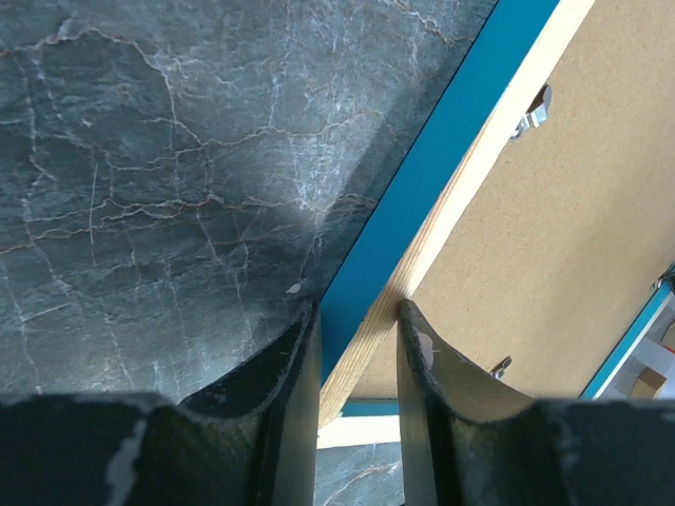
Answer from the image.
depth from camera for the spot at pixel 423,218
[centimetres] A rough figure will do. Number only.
14
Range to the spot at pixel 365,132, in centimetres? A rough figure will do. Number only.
13
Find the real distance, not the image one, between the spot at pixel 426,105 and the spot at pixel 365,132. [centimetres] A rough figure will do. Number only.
2
